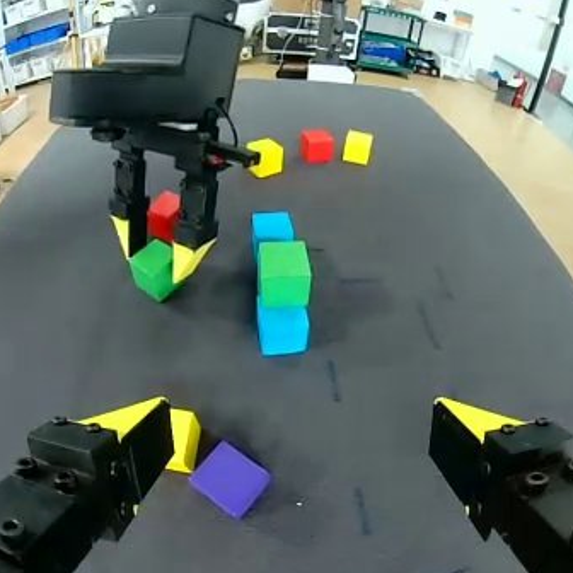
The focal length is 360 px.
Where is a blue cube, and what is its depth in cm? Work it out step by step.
Location: (285, 328)
Edge pixels: (258, 327), (307, 323)
Apparent size = √((307 − 258)² + (327 − 323)²) = 49 px
Actual size ≈ 3.1 cm
Distance from the camera = focal length × actual size / apparent size = 360 × 3.1 / 49 = 22.8 cm
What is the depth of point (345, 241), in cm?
32.8
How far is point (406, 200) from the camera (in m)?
0.387
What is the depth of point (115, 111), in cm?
13.8
